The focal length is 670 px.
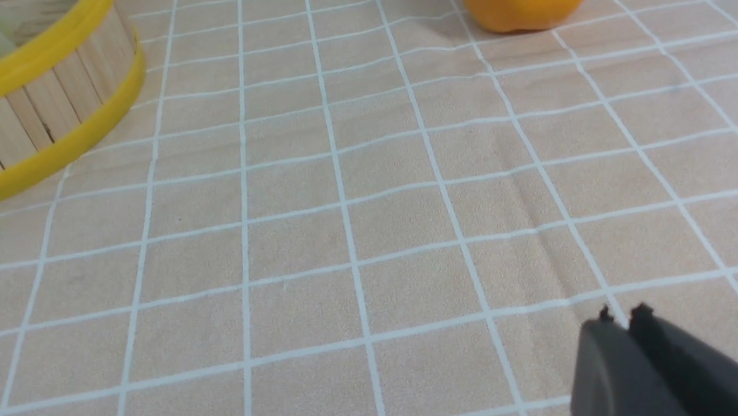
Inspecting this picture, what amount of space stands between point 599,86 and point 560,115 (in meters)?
0.03

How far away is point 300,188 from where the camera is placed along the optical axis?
1.098 feet

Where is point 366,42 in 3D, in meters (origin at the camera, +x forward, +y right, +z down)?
(0.428, -0.001, -0.105)

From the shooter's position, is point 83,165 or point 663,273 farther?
point 83,165

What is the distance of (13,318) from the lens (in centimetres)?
29.5

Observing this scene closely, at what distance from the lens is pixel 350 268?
29.4 centimetres

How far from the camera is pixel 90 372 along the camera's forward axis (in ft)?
0.89

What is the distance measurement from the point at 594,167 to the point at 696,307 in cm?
8.5

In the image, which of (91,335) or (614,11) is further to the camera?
(614,11)

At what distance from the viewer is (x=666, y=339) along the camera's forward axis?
0.10 meters

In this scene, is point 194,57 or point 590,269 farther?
point 194,57

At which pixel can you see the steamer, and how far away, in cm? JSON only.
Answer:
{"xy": [15, 86], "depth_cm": 33.0}

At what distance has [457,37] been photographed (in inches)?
16.51

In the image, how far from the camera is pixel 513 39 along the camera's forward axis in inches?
16.08

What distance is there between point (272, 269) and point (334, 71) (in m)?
0.16

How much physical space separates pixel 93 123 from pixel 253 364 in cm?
19.1

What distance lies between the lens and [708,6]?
409mm

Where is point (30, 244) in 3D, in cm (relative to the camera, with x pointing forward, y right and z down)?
(32.8, -16.5, 1.8)
